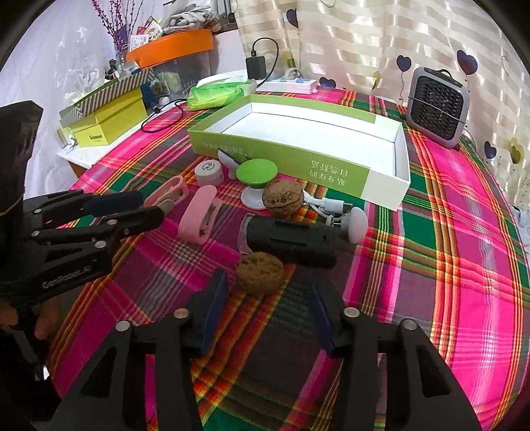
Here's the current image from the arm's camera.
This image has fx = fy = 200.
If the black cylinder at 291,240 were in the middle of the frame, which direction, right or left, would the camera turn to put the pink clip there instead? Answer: left
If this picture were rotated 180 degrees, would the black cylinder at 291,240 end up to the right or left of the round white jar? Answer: left
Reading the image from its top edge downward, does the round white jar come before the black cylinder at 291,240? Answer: yes
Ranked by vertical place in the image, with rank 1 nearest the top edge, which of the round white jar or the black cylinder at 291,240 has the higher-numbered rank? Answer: the black cylinder
